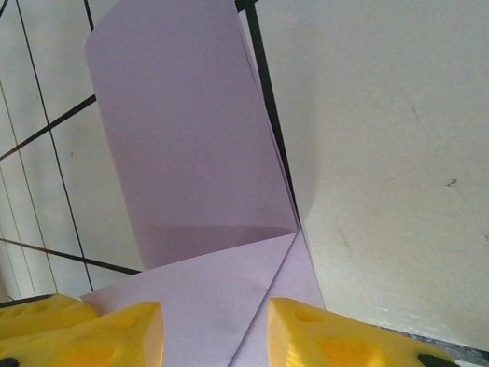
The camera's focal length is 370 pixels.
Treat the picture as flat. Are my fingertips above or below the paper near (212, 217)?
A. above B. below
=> B. below
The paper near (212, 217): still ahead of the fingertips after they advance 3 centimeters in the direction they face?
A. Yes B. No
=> A. Yes
